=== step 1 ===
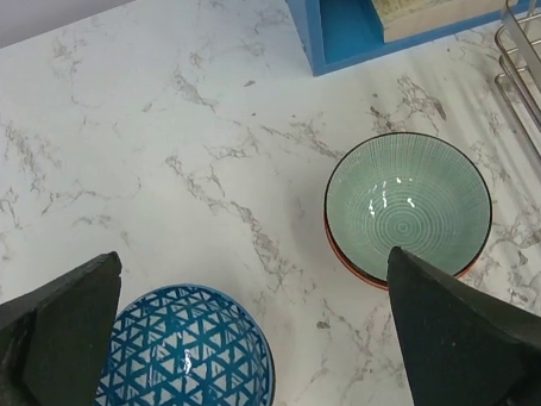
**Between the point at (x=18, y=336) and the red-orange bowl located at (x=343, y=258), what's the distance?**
26.4 centimeters

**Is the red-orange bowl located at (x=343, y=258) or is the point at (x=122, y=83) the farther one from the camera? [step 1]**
The point at (x=122, y=83)

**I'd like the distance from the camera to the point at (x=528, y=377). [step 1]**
7.3 centimeters

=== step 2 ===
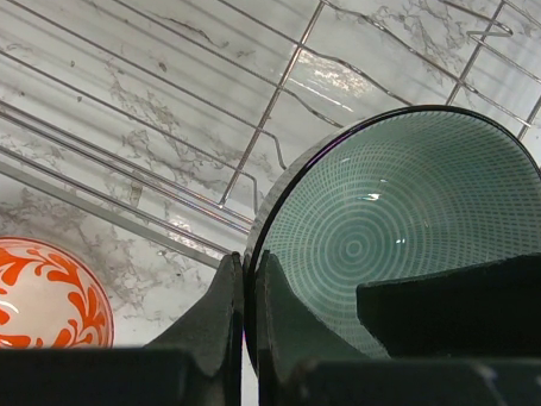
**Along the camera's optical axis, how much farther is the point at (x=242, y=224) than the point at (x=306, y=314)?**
24.8 centimeters

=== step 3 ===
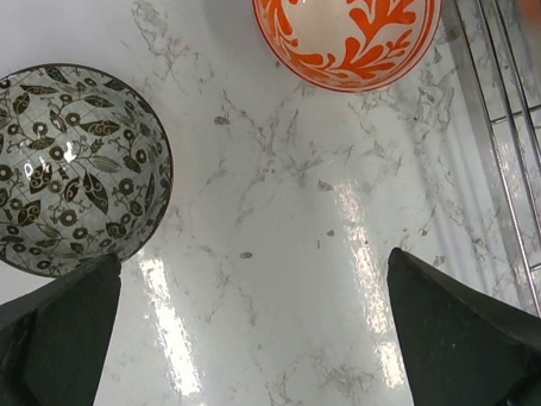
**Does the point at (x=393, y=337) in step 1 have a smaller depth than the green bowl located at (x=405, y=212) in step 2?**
No

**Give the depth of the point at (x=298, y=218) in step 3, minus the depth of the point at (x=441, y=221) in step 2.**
14.6 centimeters

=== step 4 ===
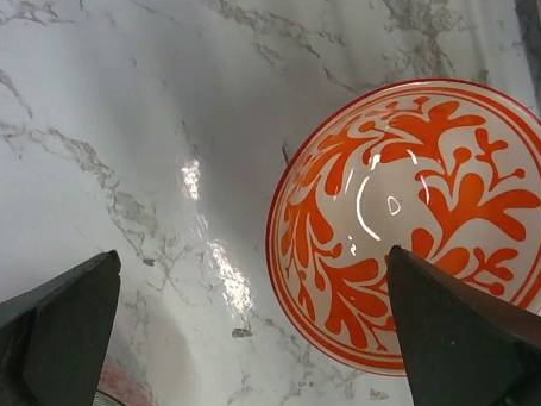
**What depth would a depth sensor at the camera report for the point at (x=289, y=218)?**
18.5 centimeters

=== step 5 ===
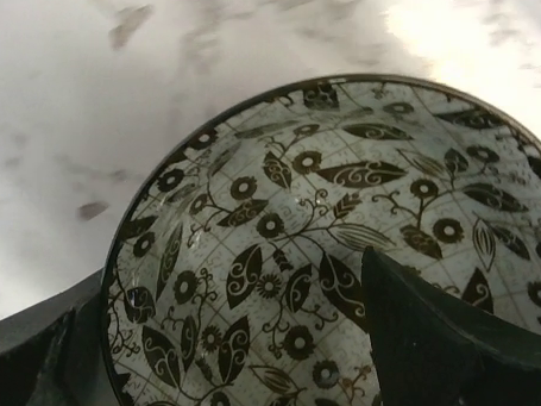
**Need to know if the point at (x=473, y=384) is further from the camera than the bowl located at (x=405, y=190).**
No

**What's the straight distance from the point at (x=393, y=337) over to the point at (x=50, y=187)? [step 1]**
35.9 centimeters

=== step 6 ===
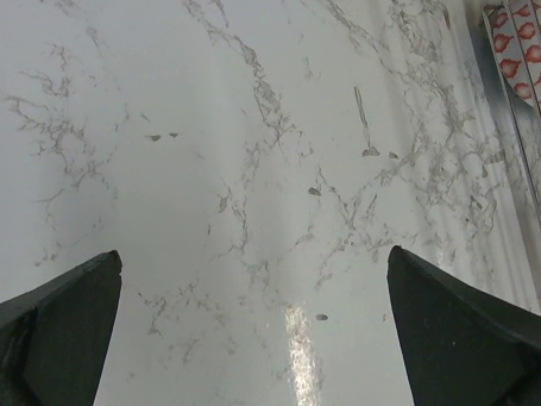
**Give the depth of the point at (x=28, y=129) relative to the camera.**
30.6 centimeters

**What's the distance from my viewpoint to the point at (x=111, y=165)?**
31.8 centimeters

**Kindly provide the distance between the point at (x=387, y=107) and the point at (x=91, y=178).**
24.5 centimeters

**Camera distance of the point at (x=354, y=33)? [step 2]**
32.7 centimeters

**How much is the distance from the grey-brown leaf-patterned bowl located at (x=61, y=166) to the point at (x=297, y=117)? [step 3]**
16.1 centimeters

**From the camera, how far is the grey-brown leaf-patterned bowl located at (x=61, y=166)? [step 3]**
29.4 centimeters

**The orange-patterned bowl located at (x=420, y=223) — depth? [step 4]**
21.8 centimeters

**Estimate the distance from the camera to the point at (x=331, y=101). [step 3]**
33.2 centimeters

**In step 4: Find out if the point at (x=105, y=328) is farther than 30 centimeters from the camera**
No

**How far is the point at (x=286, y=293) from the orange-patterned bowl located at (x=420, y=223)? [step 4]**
7.8 centimeters

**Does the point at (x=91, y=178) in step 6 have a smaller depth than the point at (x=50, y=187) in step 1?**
Yes

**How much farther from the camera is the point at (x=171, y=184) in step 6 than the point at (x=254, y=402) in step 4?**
7.4 centimeters

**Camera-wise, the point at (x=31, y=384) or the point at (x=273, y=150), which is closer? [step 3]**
The point at (x=31, y=384)

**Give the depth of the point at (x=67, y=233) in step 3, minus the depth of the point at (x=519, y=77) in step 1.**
-12.7 centimeters

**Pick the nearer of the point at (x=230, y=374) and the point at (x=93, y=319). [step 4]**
The point at (x=93, y=319)

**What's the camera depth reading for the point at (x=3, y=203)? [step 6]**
29.3 centimeters

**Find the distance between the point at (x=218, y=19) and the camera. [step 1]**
51.7 centimeters

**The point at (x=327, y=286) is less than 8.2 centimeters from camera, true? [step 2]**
No

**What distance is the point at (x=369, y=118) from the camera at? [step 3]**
33.7 centimeters

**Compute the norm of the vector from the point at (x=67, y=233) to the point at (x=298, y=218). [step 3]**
15.4 centimeters

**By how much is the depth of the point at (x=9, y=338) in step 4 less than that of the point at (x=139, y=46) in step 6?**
25.7 centimeters

